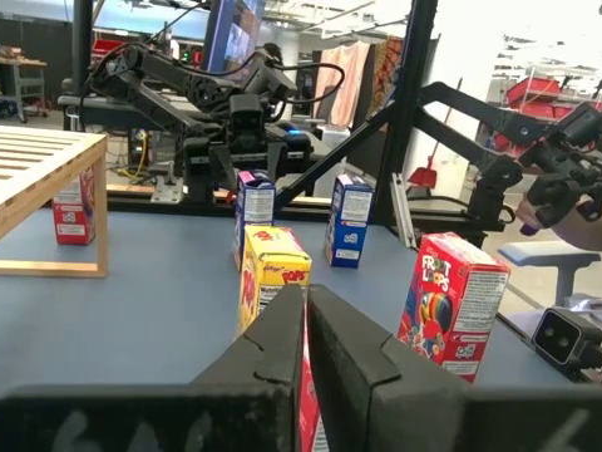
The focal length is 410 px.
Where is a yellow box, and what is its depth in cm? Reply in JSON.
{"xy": [277, 263], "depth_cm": 30.4}
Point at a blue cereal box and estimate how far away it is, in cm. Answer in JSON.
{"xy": [255, 201], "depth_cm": 50.1}
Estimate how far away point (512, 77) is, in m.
3.94
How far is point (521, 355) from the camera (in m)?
0.44
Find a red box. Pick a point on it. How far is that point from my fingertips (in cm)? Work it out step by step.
Where the fingertips would meet: at (305, 301), depth ≈ 11.0 cm
Red box: at (460, 276), depth ≈ 34.2 cm
Forward = object depth − fingertip depth = 34.2 − 11.0 = 23.2 cm
Right of the fingertips ≈ 15.3 cm
Down from the fingertips ≈ 2.0 cm
Straight-line distance = √(forward² + right² + down²) = √(23.2² + 15.3² + 2.0²) = 27.9 cm
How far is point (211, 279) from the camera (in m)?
0.53
